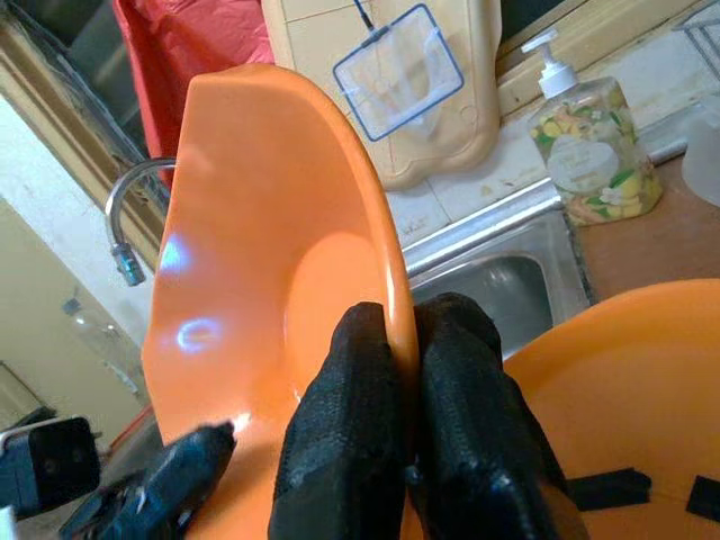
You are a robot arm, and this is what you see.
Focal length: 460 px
The camera depth at the soap bottle at (584,147) is 0.395 meters.
Along the camera's viewing axis, point (369,180) is 0.085 meters out.
Looking at point (419,165) and point (240,396), the camera sits closer to point (240,396).
Going straight from the soap bottle at (584,147) to point (240,396) covers 0.351 meters.
